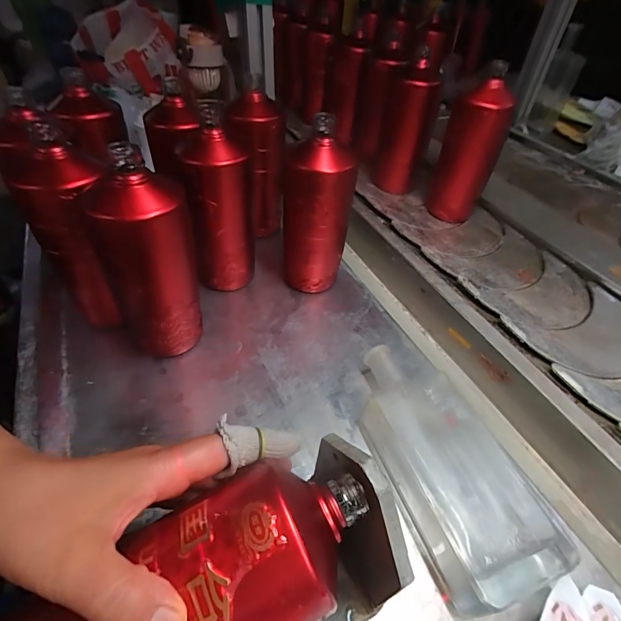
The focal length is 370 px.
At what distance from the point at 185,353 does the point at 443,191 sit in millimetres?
499

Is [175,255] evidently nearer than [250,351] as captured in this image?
Yes

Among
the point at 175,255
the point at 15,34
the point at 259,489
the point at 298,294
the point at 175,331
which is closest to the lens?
the point at 259,489

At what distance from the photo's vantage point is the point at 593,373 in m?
0.42

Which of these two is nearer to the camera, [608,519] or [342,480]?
[342,480]

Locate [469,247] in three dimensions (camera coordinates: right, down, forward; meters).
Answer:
(0.247, -0.097, 0.572)

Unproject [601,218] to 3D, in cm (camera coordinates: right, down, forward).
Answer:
(53.5, -16.8, 67.8)

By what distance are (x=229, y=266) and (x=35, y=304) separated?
241mm

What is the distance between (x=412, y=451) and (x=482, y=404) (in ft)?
0.58

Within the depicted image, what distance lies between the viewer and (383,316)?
19.48 inches

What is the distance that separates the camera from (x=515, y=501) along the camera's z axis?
294mm

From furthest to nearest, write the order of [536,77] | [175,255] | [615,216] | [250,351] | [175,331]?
[536,77] > [615,216] > [250,351] > [175,331] > [175,255]

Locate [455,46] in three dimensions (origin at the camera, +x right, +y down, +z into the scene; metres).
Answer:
(0.601, -1.096, 1.534)

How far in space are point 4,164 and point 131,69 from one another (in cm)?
54.7

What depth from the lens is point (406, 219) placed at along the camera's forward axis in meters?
0.64

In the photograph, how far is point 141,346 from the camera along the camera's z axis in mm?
407

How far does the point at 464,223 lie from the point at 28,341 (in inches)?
25.31

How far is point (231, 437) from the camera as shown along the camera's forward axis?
8.42 inches

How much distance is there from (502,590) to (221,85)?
2.583ft

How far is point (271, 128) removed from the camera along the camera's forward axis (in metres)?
0.51

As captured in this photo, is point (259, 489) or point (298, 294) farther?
point (298, 294)

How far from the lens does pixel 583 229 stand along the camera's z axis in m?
0.63

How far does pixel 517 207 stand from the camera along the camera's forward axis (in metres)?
0.66
